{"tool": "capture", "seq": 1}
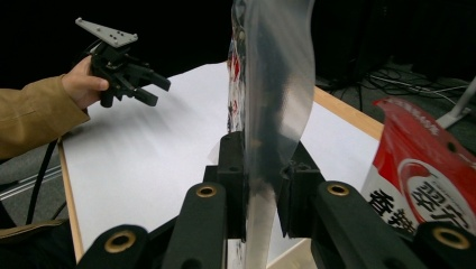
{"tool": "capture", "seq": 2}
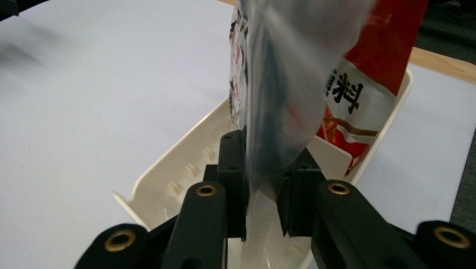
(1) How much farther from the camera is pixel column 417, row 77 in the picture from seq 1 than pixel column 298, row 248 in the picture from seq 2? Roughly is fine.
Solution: 1.63 meters
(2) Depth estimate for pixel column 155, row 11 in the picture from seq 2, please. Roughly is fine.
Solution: 0.47 meters
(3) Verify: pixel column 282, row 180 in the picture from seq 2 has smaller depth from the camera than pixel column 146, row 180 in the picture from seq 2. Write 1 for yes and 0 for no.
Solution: 1
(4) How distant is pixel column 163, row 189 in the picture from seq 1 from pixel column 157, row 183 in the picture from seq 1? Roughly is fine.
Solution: 0.02 meters
